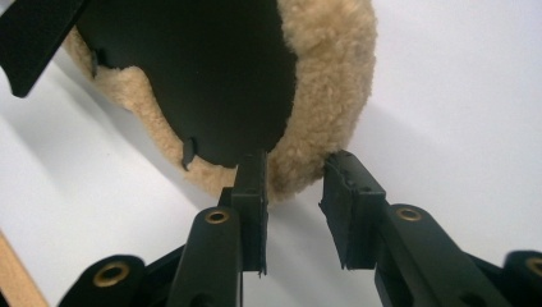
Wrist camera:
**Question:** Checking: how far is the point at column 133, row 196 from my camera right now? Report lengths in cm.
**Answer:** The camera is 15.7 centimetres from the point at column 133, row 196.

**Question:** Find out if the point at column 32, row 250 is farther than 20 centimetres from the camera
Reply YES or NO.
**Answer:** NO

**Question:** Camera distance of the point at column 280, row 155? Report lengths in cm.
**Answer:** I'd say 10.4 centimetres.

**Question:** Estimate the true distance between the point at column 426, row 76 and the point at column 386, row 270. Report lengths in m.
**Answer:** Looks like 0.179 metres.

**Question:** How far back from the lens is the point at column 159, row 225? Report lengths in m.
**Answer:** Estimated at 0.150 metres.

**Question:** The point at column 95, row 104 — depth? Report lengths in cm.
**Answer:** 18.4 centimetres from the camera.

